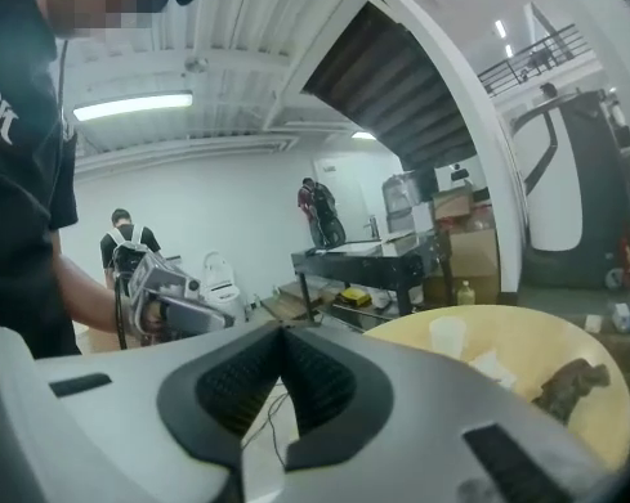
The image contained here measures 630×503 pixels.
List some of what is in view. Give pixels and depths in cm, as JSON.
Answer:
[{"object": "cup", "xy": [448, 338], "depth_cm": 35.0}]

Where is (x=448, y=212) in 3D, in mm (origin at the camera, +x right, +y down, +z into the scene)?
(1115, -287, 1488)

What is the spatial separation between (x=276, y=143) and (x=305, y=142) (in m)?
0.853

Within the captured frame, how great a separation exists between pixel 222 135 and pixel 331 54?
2.051 metres

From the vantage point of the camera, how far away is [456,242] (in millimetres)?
1114

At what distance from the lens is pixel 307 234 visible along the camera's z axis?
3.402 m

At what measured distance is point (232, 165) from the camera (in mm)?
2737

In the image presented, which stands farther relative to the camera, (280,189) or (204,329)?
(280,189)

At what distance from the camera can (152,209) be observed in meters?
2.119

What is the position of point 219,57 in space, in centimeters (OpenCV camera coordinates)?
(-77.8, -172.4, 109.9)

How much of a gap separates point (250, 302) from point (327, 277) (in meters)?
2.039

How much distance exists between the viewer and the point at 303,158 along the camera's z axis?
3437 millimetres

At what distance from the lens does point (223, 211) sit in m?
2.662

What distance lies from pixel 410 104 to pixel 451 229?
5.231 ft

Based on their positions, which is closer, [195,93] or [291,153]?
[195,93]

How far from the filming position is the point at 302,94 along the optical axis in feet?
6.253

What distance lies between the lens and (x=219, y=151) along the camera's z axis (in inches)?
98.81

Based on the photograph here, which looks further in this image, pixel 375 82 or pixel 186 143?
pixel 186 143
